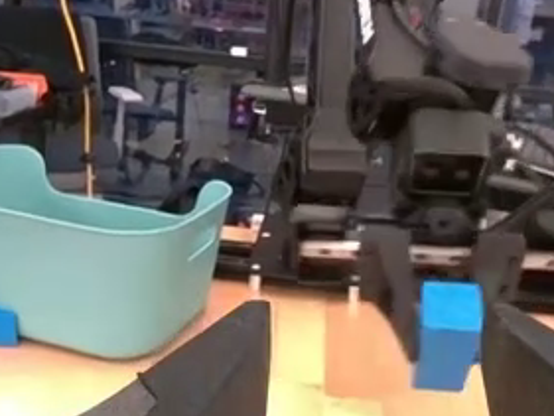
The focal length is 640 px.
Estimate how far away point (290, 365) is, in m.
0.54
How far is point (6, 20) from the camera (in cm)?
248.9
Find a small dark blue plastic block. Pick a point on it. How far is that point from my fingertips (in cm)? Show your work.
Where the fingertips would meet: at (378, 333), depth ≈ 11.0 cm
Small dark blue plastic block: at (452, 302), depth ≈ 38.2 cm
Ahead = object depth - fingertip depth = 38.2 - 11.0 = 27.2 cm
Right of the fingertips ≈ 6.9 cm
Down from the fingertips ≈ 2.9 cm
Straight-line distance = sqrt(ahead^2 + right^2 + down^2) = sqrt(27.2^2 + 6.9^2 + 2.9^2) = 28.2 cm
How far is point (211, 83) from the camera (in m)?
3.40
